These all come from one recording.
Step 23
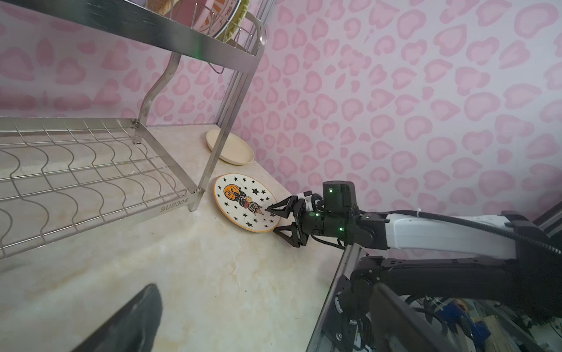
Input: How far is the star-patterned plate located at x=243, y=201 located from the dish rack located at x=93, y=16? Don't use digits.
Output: Five hundred twenty-one millimetres
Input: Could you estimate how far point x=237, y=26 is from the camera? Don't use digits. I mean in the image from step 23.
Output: Three hundred twenty millimetres
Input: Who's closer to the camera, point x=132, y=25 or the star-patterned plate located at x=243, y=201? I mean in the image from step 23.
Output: Point x=132, y=25
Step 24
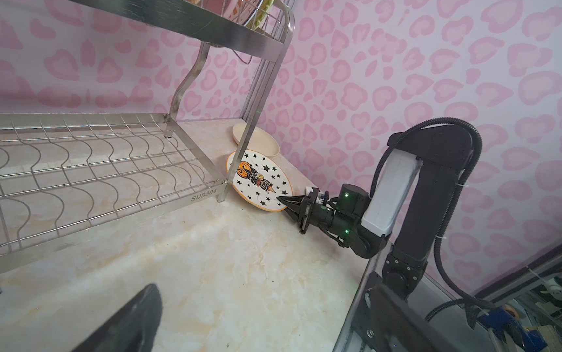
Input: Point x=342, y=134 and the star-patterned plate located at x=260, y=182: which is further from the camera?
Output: Point x=342, y=134
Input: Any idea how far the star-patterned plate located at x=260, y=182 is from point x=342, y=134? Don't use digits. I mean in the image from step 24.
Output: Three hundred sixty-eight millimetres
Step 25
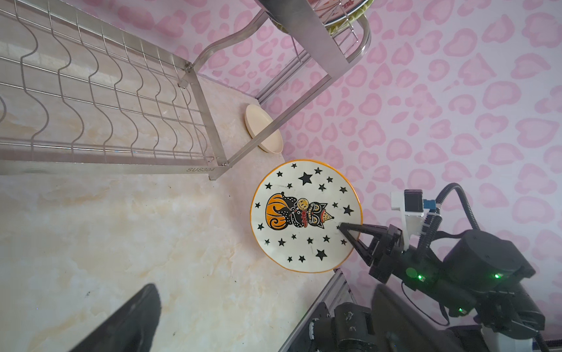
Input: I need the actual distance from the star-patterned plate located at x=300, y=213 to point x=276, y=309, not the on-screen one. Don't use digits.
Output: Two hundred nineteen millimetres
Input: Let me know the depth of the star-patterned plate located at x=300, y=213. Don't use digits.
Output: Four hundred fifty-nine millimetres
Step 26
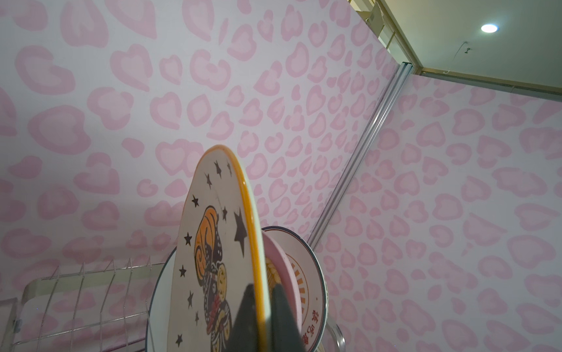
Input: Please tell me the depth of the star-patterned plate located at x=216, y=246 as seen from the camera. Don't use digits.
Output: One hundred thirty-four millimetres
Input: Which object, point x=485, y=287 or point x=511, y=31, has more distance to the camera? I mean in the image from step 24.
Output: Point x=485, y=287
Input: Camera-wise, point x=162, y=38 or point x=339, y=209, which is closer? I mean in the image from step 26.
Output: Point x=162, y=38
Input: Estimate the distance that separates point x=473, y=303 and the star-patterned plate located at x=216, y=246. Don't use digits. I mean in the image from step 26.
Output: Seven hundred seventy millimetres
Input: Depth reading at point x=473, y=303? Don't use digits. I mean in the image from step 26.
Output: Six hundred seventeen millimetres
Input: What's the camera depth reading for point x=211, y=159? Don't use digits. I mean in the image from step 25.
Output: Five hundred thirty-nine millimetres
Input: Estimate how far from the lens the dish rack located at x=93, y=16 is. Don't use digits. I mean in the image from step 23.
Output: One hundred seventy-three millimetres
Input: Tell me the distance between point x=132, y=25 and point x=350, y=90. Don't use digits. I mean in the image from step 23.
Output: Six hundred ninety-six millimetres
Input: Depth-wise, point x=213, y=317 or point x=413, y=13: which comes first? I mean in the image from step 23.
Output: Point x=213, y=317
